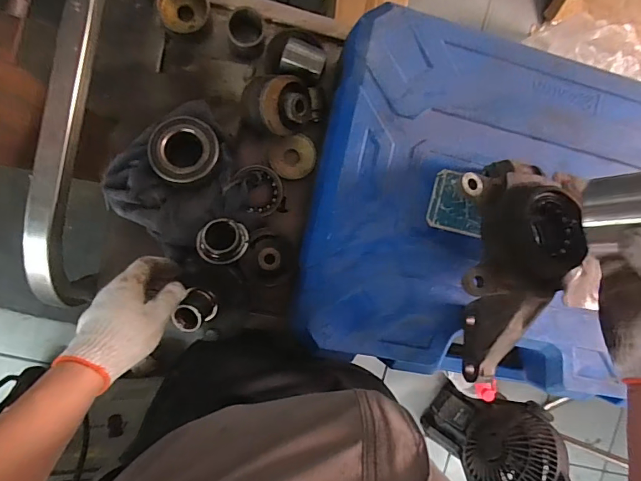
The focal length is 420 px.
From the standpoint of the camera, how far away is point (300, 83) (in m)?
0.52

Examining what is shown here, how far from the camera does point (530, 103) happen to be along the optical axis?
506 millimetres

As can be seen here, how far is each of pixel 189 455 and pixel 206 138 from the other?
0.34m

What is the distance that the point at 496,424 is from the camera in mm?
1267

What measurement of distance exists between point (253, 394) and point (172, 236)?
0.21 meters

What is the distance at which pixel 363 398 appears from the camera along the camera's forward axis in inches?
13.51

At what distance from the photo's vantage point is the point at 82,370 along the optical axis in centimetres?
37.4

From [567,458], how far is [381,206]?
1.04 meters

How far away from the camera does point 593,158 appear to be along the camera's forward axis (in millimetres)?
531

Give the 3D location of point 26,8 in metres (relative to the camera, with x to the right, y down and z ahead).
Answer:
(-0.351, -0.277, 0.504)

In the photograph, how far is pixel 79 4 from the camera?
39.7 centimetres

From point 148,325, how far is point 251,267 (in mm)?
155

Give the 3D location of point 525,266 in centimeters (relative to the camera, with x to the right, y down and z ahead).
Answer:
(19.6, 2.5, 40.2)

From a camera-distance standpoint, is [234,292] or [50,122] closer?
[50,122]

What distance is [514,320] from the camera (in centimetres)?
42.4

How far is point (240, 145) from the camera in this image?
580mm

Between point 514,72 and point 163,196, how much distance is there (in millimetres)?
450

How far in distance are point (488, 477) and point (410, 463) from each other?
3.576ft

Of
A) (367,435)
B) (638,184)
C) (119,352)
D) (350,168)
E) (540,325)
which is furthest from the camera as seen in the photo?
(540,325)

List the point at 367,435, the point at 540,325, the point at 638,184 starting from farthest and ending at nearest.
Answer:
the point at 540,325
the point at 638,184
the point at 367,435

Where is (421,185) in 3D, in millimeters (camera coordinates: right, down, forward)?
(116, -63, 485)

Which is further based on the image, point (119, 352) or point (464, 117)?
point (464, 117)

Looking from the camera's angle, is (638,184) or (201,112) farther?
(201,112)
